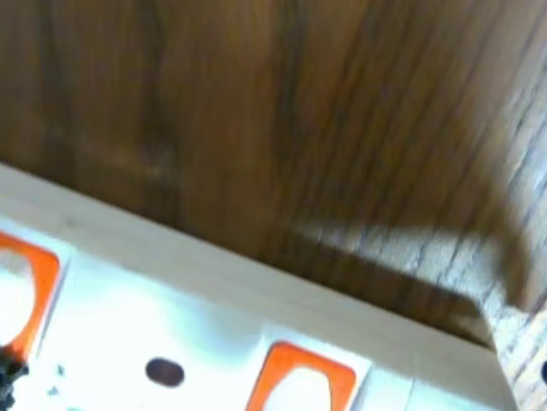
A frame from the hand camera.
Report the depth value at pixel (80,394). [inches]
3.9 inches
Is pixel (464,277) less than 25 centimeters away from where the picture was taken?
Yes
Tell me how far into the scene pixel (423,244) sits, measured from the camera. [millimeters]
106 millimeters
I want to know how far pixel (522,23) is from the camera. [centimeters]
8.9 centimeters
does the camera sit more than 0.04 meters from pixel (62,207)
Yes
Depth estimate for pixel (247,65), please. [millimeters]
97 millimeters
